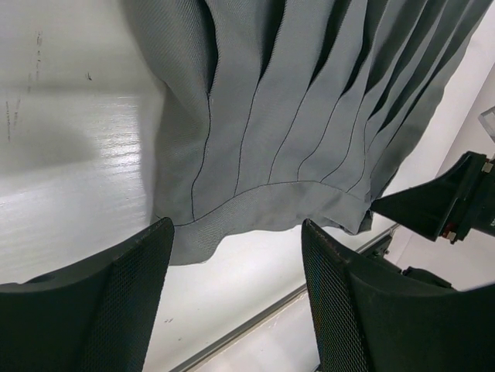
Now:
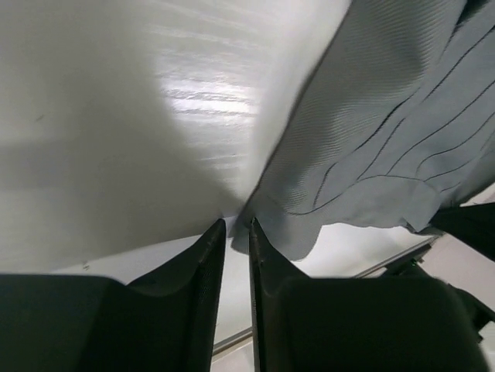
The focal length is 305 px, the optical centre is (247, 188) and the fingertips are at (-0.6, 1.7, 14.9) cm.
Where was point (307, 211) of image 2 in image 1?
[189, 222]
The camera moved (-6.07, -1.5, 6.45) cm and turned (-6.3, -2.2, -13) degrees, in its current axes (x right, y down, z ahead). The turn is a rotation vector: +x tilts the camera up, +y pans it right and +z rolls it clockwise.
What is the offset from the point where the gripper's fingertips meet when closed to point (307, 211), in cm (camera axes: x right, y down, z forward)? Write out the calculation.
Same point in image 1: (189, 222)
Lens distortion: small
Without the rotation = (189, 222) rotated by (6.3, 2.2, 13) degrees = (199, 176)
Shift in x = 199 - 307 = -108 px
Pixels from centre = 199 - 247 = -48 px
Depth = (focal length × move right - pixels from centre × move ahead) / shift = (305 × (-6.07) - (-48) × 6.45) / (-108) = (-1851.35 - (-309.6)) / (-108) = -1541.75 / (-108) = 14.3 cm
Right of the camera = (x - centre x) × depth / focal length = (307 - 247) × 14.3 / 305 = 2.8 cm
Down from the camera = (y - centre y) × depth / focal length = (211 - 188) × 14.3 / 305 = 1.1 cm
Offset = (right, down, depth) - fingertips = (2.8, 1.1, 14.3) - (-0.6, 1.7, 14.9) = (3.4, -0.6, -0.6) cm
If I closed now, would that point be between the fingertips? maybe
